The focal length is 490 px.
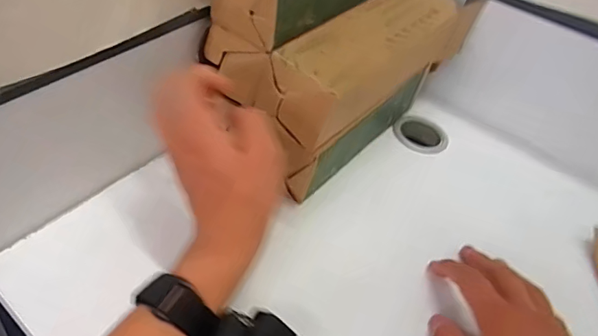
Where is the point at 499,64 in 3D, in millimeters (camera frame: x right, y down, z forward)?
(238, -127, 645)

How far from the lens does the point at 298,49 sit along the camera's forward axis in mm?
388

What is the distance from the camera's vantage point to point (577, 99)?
1.946 ft

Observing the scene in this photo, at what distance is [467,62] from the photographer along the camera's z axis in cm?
66.7

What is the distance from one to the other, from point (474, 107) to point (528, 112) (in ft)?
0.202

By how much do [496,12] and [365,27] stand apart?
10.68 inches

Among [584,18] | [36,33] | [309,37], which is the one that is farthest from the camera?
[584,18]

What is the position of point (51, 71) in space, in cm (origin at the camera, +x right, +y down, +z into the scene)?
(-16.6, -6.5, 30.6)

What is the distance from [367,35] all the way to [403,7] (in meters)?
0.069

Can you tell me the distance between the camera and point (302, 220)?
449mm

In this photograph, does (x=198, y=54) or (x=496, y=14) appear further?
(x=496, y=14)

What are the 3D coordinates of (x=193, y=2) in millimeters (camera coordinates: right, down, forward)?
(-88, -137, 394)

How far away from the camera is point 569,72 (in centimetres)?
59.7

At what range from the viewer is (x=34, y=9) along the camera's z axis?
10.94 inches

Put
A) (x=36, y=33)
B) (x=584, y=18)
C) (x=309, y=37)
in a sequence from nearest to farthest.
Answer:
(x=36, y=33) → (x=309, y=37) → (x=584, y=18)

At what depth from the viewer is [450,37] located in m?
0.537

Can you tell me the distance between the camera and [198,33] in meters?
0.404

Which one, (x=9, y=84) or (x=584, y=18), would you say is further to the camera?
(x=584, y=18)

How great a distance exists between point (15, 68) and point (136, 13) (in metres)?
0.096

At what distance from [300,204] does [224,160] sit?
0.502 ft

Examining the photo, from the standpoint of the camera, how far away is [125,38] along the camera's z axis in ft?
1.119

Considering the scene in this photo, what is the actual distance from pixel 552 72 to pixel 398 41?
0.856 feet

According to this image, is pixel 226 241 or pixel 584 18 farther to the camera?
pixel 584 18
